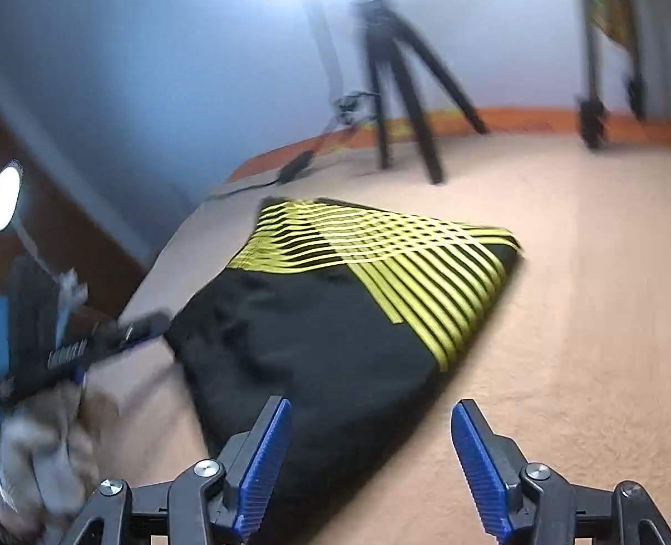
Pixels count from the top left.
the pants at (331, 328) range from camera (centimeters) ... 22.4
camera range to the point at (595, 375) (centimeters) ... 13.7
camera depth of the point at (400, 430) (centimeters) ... 17.3
